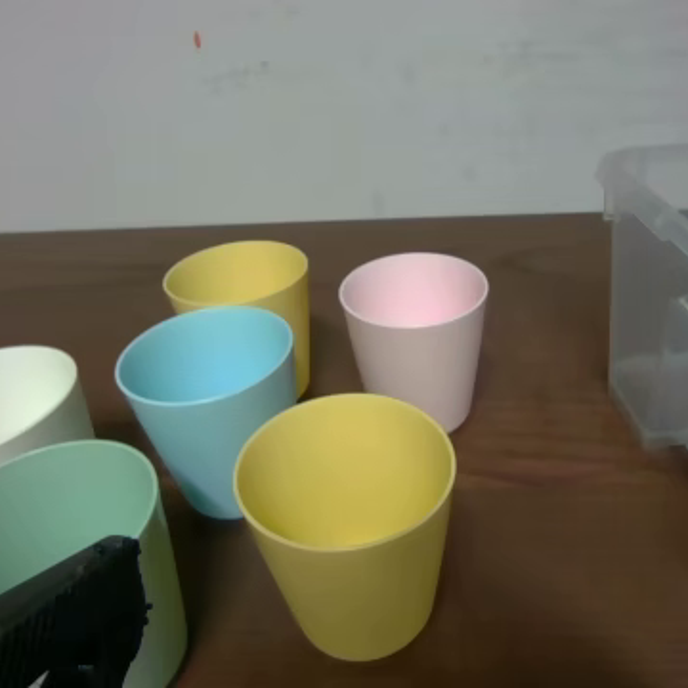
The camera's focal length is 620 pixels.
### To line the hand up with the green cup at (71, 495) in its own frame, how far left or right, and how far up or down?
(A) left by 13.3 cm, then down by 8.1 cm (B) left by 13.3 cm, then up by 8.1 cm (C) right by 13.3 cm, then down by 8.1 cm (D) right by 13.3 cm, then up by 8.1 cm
A

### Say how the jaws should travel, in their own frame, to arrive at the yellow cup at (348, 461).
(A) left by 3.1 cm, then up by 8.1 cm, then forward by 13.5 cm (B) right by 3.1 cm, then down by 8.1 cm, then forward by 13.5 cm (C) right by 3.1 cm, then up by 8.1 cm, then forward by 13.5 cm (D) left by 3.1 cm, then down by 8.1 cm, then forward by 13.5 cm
D

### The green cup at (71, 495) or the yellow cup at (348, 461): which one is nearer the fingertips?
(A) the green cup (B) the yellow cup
B

